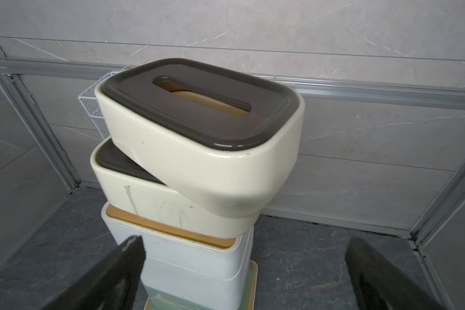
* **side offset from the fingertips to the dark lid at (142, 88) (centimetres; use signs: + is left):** +10.3
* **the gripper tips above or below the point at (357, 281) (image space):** above
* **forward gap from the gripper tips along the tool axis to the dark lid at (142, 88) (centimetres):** 13.1
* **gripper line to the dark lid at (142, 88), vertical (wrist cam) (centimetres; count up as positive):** +2.9
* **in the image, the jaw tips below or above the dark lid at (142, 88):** below
